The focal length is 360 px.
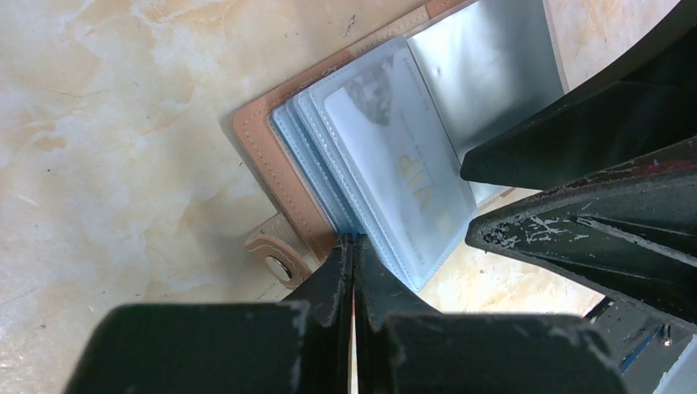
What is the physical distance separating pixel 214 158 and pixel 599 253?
13.6 centimetres

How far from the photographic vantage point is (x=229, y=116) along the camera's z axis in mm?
129

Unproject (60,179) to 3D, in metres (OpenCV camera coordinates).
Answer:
(-0.090, -0.005, 0.107)

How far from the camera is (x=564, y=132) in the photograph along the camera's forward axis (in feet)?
0.471

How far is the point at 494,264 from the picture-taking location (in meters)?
0.207

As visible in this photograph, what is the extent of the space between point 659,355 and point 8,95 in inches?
18.27

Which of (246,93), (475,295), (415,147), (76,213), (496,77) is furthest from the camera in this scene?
(475,295)

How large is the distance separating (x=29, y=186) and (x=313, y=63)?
103mm

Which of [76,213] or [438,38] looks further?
[438,38]

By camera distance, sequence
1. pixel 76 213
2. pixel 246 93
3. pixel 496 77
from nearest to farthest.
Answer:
pixel 76 213 → pixel 246 93 → pixel 496 77

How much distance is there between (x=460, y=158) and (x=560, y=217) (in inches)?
2.56

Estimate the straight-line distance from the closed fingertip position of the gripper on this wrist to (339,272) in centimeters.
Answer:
4.9

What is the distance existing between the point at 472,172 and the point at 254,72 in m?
0.103

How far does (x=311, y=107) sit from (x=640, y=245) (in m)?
0.115

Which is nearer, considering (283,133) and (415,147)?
(283,133)

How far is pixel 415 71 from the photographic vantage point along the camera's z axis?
0.497 feet

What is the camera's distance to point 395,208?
0.481 ft

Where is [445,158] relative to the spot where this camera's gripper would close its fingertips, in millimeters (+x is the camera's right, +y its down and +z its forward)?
(42, -37, 14)

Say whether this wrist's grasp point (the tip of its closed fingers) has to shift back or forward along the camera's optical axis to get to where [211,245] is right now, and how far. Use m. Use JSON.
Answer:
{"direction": "back", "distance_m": 0.019}

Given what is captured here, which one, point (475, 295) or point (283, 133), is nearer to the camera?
point (283, 133)

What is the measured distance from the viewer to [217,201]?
0.425 ft

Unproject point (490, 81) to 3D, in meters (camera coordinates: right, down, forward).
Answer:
(0.068, -0.058, 0.177)

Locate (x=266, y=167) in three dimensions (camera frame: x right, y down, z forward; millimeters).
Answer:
(-33, -11, 135)

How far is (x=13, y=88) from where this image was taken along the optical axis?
0.100 m

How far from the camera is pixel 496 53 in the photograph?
179mm

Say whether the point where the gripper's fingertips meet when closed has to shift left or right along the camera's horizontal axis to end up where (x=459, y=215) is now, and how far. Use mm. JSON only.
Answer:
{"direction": "right", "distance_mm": 50}

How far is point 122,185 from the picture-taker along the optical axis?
115mm
